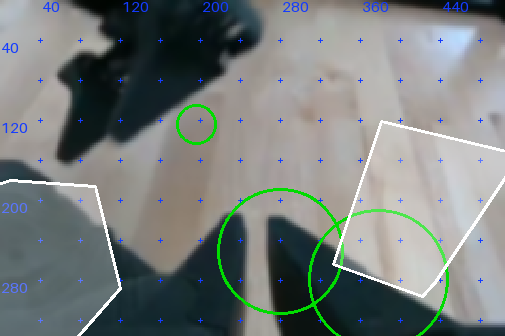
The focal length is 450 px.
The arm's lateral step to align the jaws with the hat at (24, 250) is 0.134 metres left.
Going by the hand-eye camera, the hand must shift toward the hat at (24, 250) down.
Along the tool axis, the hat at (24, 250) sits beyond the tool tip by 0.163 metres.
